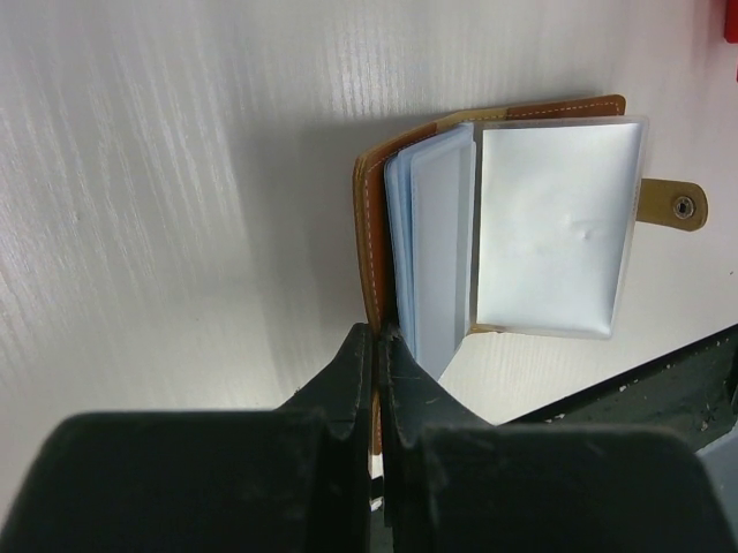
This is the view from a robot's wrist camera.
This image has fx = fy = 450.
<question>which is nearer, the surface at <255, 222> or the surface at <483, 487></question>
<answer>The surface at <483, 487></answer>
<question>Roughly how far is the surface at <126, 187> from the surface at <483, 487> in the actual scene? Round it. Write numbers in words.</question>
<answer>Fourteen centimetres</answer>
<question>Which is closer: the surface at <126, 187>, the surface at <331, 247>?</question>
<answer>The surface at <126, 187></answer>
<question>If I'm looking through this camera, how far away is the surface at <450, 265>? Round it. Write numbers in words.</question>
<answer>Fifteen centimetres</answer>
<question>Need to know the nearer one: the surface at <453, 241> or the surface at <543, 318>.</question>
<answer>The surface at <453, 241></answer>
<question>How far is it from the surface at <543, 318> over to the surface at <453, 241>? Round it. Write numbers in words.</question>
<answer>Six centimetres</answer>
<question>How far is the surface at <450, 265> located from the surface at <255, 222>? Round it. Write numbers in words.</question>
<answer>Seven centimetres</answer>
